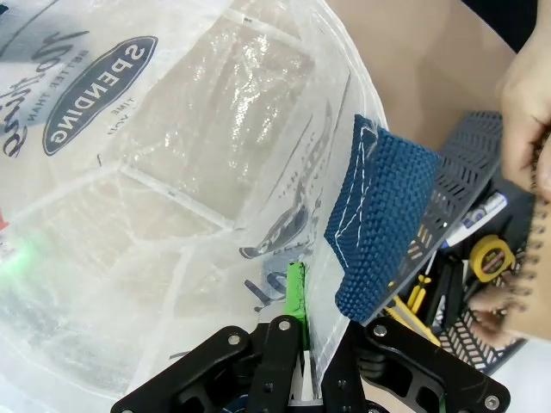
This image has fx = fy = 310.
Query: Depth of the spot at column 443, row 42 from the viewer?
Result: Roughly 0.284 meters from the viewpoint.
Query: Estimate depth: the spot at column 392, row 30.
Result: That's 0.287 meters.
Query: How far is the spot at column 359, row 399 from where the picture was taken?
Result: About 0.067 meters from the camera.
